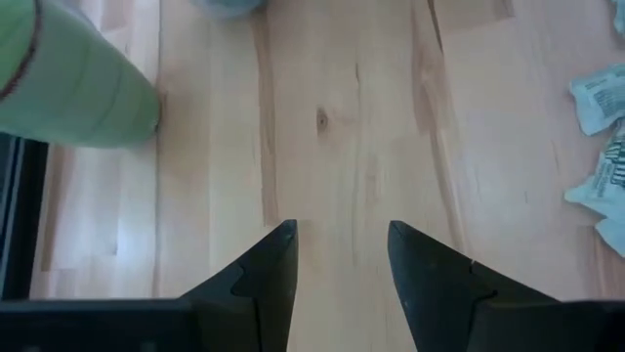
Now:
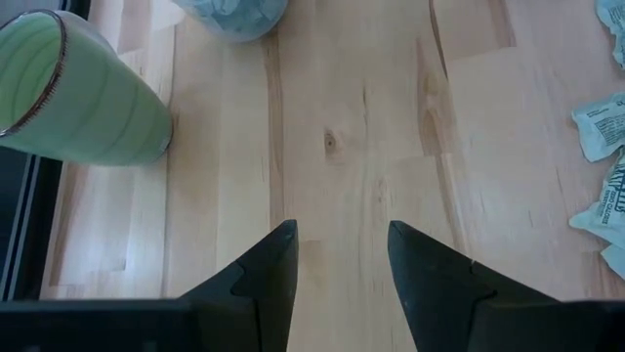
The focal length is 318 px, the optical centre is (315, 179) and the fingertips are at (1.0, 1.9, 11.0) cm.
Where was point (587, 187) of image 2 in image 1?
[584, 160]
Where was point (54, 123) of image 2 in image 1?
[33, 103]
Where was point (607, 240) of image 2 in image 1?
[602, 213]
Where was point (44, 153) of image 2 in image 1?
[26, 134]
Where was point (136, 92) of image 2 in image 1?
[120, 70]
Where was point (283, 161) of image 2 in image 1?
[275, 141]
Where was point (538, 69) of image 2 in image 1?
[536, 41]
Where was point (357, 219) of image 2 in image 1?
[351, 199]
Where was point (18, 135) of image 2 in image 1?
out of view
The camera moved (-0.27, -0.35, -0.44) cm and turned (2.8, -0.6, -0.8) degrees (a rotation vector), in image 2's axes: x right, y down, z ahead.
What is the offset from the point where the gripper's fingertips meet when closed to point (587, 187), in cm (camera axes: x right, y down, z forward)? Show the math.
Match in image 1: (584, 160)
Lens distortion: small
With the camera's turn undone = (584, 160) rotated by (-2.8, 0.6, 0.8) degrees = (590, 179)
Parallax in y = 179 - 187 = -8 px, too small to triangulate
Estimated depth ≈ 16.9 cm
Right of the camera ≈ 14.7 cm
Down from the camera ≈ 0.4 cm
Offset = (right, down, depth) - fingertips = (14.7, 0.4, 16.9) - (1.0, 1.9, 11.0) = (13.7, -1.5, 5.9) cm
Between the fingers? no
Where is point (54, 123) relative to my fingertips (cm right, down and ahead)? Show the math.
Match in image 1: (33, 103)
Lens distortion: small
With the camera's turn undone = (33, 103) rotated by (-2.8, 0.6, 0.8) degrees = (43, 116)
Parallax in x = 43 - 54 = -11 px
Pixels from centre = 43 - 315 = -272 px
Depth = (focal length × move right - pixels from centre × move ahead) / parallax = (318 × (-0.27) - (-272) × (-0.44)) / (-11) = (-85.86 - 119.68) / (-11) = -205.54 / (-11) = 18.7 cm
Right of the camera ≈ -15.6 cm
Down from the camera ≈ -3.4 cm
Offset = (right, down, depth) - fingertips = (-15.6, -3.4, 18.7) - (1.0, 1.9, 11.0) = (-16.6, -5.3, 7.7) cm
Between the fingers? no
